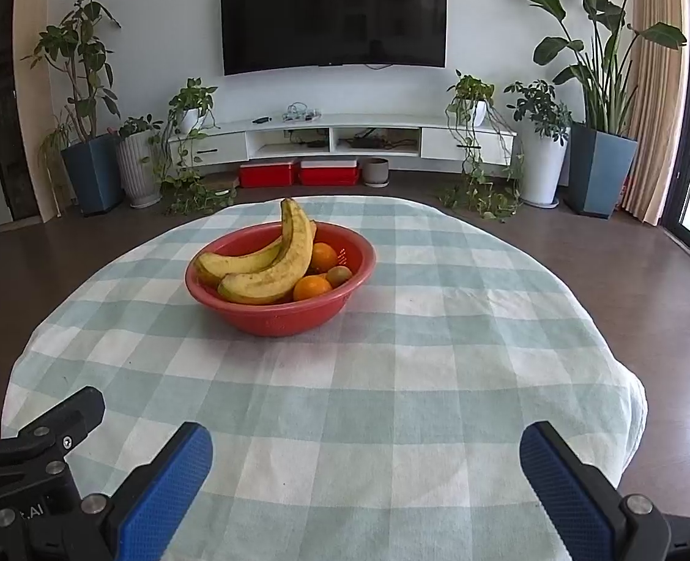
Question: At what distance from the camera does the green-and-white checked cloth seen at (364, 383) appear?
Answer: I'd estimate 30.5 cm.

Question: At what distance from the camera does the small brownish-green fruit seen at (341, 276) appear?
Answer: I'd estimate 35.9 cm.

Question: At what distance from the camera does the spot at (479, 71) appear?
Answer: I'd estimate 190.8 cm.

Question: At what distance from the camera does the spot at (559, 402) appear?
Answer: I'd estimate 26.6 cm.

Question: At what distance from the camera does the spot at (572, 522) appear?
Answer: I'd estimate 6.4 cm.

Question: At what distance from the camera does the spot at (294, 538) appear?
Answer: I'd estimate 18.8 cm.

